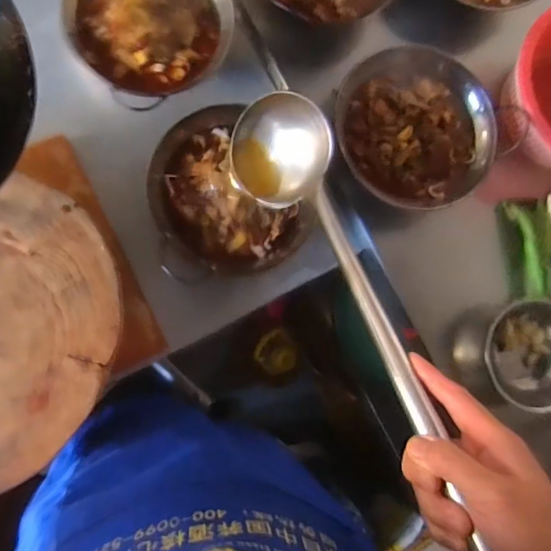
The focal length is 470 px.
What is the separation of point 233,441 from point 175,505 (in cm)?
18.0

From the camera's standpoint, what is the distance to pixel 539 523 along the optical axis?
0.327m

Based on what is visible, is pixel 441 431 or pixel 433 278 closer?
pixel 441 431

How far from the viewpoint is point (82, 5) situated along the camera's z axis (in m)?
0.609

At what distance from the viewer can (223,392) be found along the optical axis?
129.2 centimetres

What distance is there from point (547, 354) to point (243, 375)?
0.732 metres

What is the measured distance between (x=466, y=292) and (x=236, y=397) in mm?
732

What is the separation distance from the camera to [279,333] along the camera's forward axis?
1.093 metres

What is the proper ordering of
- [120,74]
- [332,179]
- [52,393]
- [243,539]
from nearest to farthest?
1. [243,539]
2. [52,393]
3. [120,74]
4. [332,179]

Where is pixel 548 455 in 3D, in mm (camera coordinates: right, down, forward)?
(408, 275, 804)

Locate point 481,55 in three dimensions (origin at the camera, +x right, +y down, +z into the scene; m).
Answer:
(0.332, -0.366, 0.848)

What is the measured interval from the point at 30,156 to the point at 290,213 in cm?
35.8

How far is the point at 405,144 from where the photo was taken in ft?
2.210

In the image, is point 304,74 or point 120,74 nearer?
point 120,74

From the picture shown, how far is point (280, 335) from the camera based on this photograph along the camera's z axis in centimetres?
109.3

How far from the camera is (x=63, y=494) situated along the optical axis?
438 mm

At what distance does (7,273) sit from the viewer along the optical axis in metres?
0.503

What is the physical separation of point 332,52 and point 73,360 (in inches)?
24.20

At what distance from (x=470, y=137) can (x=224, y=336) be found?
0.768m

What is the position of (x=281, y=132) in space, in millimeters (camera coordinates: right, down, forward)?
(3, -165, 554)

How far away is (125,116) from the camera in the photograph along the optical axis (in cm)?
67.5

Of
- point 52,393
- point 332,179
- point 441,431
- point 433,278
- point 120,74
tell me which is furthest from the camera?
point 433,278

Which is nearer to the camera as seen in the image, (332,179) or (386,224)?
(332,179)
